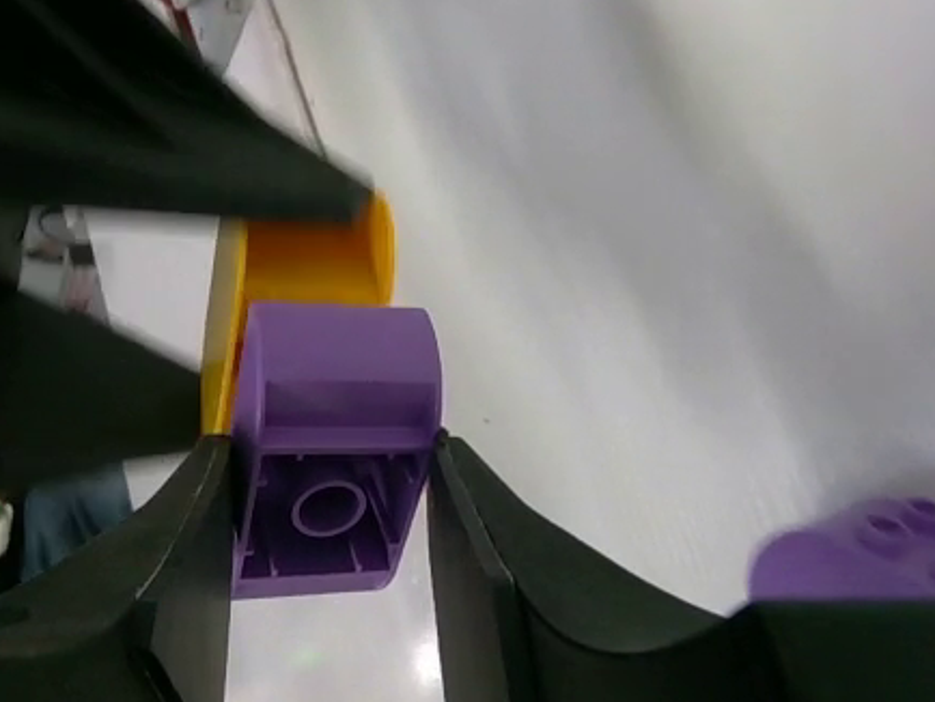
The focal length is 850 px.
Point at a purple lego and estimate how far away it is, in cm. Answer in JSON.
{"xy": [337, 405], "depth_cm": 13.4}
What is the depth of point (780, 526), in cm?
22.8
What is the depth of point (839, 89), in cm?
19.7
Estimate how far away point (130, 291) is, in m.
0.80
